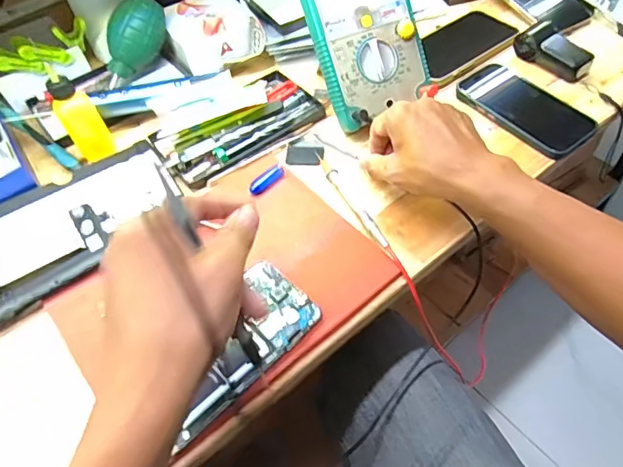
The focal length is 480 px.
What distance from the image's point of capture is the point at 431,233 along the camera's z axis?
1.430 feet

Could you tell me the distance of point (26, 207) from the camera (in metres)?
0.504

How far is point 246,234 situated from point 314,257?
154 mm

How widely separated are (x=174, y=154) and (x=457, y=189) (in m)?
0.289

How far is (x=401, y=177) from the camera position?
1.320 ft

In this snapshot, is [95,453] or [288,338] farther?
[288,338]

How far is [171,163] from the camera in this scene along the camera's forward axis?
0.500m

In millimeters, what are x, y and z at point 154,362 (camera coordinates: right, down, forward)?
(-69, 57, 221)

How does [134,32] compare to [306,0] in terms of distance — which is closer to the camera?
[306,0]

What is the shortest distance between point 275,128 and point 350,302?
8.90 inches

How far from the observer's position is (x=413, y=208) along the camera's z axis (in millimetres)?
455

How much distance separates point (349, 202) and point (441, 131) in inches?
4.51

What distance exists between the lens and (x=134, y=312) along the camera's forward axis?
227mm

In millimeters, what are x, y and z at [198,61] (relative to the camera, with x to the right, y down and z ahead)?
(-139, -213, 610)

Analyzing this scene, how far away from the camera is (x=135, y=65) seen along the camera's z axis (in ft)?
1.986

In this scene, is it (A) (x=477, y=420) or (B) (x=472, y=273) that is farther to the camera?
(B) (x=472, y=273)

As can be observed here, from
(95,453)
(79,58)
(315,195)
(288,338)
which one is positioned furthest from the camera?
(79,58)

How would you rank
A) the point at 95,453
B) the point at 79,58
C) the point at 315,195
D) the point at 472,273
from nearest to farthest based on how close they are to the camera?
1. the point at 95,453
2. the point at 315,195
3. the point at 79,58
4. the point at 472,273

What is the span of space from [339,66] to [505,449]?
1.386 feet

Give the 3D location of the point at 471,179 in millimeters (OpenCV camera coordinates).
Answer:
(124, -42, 364)

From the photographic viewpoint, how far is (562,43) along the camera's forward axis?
21.68 inches

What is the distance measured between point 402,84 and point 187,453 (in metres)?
0.391

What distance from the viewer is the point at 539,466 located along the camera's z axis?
95.2cm
